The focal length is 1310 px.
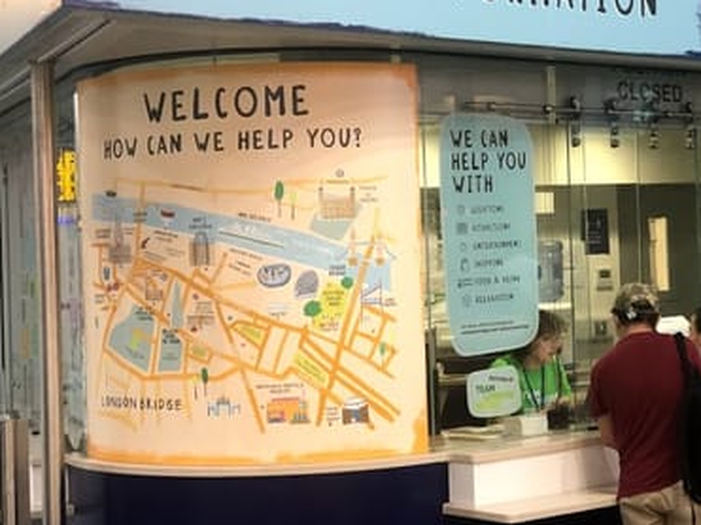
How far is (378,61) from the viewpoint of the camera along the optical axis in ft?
17.8

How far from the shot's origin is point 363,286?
5.42 metres

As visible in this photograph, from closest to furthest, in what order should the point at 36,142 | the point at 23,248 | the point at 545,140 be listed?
1. the point at 36,142
2. the point at 545,140
3. the point at 23,248

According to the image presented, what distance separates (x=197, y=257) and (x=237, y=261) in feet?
0.55

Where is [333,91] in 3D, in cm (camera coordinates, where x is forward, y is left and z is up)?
(533, 7, 70)

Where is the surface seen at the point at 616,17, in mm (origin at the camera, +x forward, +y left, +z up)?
(5629, -1160, 1066)

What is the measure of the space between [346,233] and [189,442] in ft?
3.52

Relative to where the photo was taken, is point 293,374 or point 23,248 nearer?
point 293,374

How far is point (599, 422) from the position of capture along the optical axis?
553 centimetres

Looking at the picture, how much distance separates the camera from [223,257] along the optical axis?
5335 millimetres

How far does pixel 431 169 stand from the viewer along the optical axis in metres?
5.66

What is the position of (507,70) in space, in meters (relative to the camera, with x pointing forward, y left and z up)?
(5.91, -0.71, 0.87)

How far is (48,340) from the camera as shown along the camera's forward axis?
5094 mm

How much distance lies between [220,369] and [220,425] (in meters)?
0.23

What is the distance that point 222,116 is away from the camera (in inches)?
210

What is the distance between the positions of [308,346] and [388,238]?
22.0 inches

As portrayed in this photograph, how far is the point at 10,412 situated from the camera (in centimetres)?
562

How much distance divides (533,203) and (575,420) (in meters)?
1.04

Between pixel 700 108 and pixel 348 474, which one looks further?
pixel 700 108

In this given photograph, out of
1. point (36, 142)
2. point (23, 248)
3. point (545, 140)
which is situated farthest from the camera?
point (23, 248)

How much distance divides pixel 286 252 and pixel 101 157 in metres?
0.94

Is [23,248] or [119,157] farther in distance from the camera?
[23,248]

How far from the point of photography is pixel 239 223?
5318 millimetres
